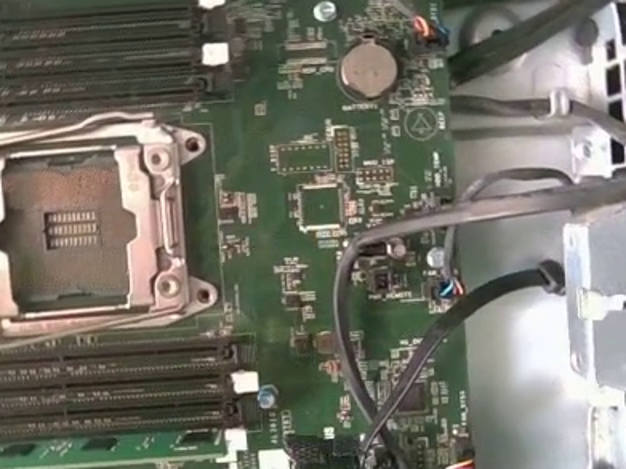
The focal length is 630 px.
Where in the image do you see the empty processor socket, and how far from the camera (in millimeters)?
(74, 226), 231 millimeters

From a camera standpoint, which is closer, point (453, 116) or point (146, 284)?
point (146, 284)

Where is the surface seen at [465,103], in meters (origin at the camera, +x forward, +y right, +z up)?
(0.248, 0.060, 0.052)

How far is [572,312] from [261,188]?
0.117m

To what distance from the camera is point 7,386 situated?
0.755ft

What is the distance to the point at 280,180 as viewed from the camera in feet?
0.772

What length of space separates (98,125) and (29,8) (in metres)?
0.051

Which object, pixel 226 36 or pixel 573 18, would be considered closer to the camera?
pixel 226 36

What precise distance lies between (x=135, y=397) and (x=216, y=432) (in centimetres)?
3.4

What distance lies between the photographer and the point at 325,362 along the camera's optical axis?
238 mm

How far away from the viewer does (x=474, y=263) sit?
25.2cm

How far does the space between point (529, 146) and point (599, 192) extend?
93 mm

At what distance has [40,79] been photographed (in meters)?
0.228

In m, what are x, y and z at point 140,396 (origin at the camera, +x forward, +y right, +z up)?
(0.233, -0.064, -0.060)

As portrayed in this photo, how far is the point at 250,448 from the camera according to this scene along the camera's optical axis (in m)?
0.238

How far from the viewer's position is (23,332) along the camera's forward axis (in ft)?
0.756

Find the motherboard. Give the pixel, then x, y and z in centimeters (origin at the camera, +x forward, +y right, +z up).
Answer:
(329, 170), at (23.6, 0.6, 2.4)

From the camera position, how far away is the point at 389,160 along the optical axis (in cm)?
23.7

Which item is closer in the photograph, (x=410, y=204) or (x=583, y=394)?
(x=410, y=204)
